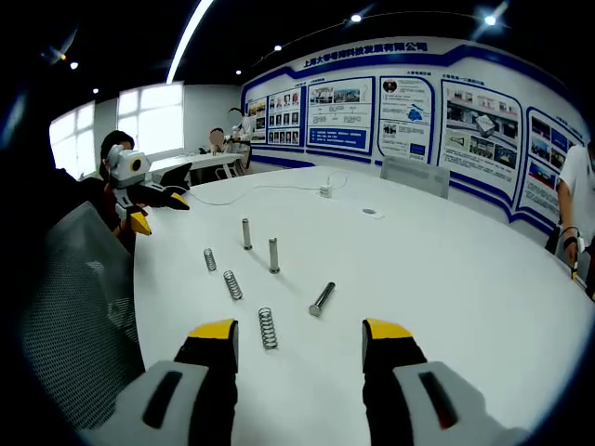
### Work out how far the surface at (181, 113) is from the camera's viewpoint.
318.6 centimetres

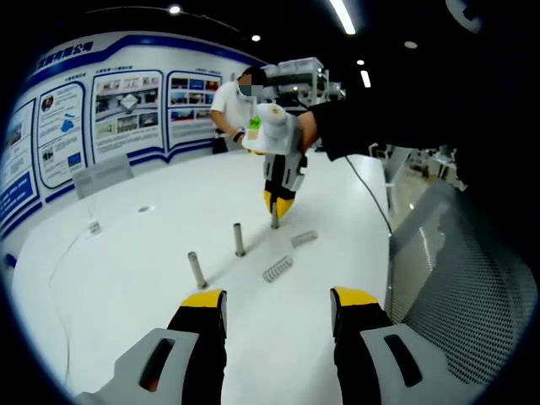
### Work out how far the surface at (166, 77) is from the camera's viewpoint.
145.1 centimetres

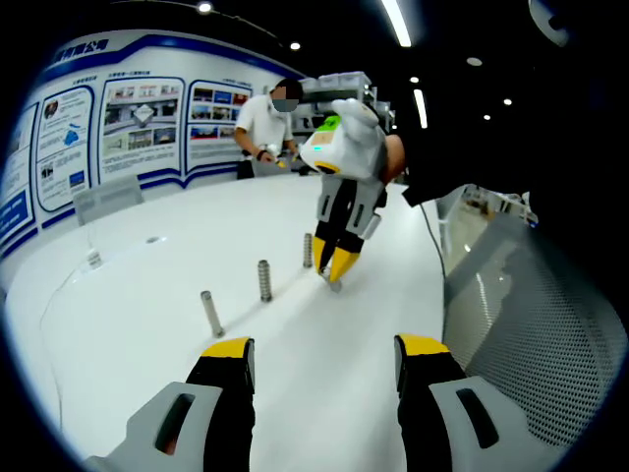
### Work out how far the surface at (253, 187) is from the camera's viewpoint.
101.2 centimetres

